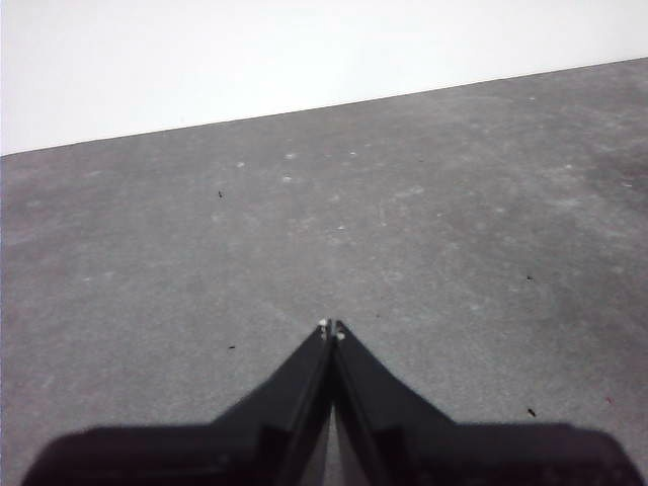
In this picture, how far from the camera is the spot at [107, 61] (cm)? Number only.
65.6

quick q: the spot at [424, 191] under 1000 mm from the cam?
yep

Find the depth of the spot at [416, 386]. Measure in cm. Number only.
26.8

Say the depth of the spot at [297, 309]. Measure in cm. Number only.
33.5

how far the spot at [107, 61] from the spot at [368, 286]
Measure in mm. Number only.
545

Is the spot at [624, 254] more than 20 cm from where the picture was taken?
yep

